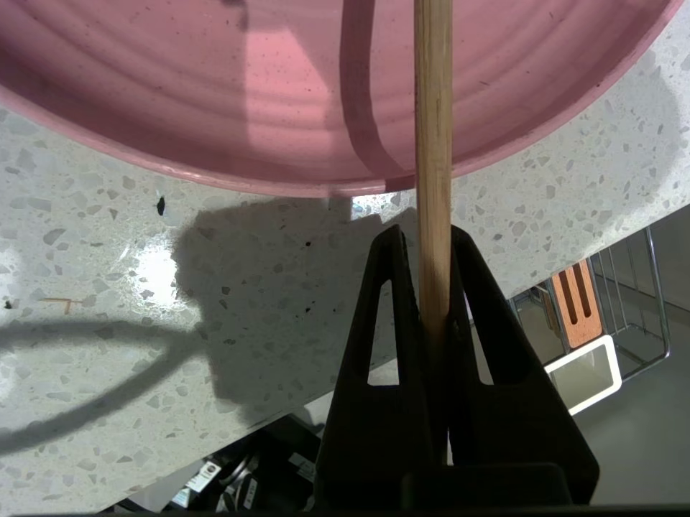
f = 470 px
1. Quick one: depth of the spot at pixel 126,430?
around 13.3 centimetres
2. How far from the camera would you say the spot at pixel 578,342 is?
around 51.5 centimetres
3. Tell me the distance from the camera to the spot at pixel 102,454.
around 13.3 centimetres
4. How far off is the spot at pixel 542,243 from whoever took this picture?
around 14.5 centimetres
